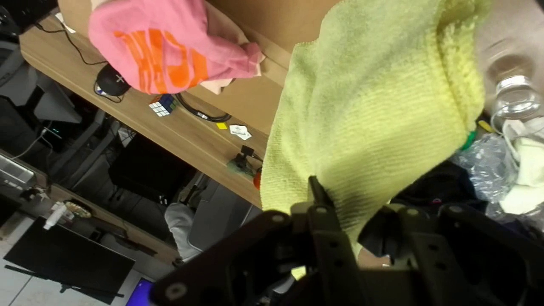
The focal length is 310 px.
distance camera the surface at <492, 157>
approximately 71.9 centimeters
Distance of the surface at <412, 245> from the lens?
approximately 9.7 centimeters
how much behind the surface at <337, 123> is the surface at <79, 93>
approximately 111.4 centimeters
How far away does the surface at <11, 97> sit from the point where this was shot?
approximately 152.4 centimeters
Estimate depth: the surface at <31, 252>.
approximately 245.8 centimeters
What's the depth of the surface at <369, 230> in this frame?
approximately 12.9 centimeters
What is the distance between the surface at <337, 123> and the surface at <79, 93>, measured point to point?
approximately 140.0 centimeters
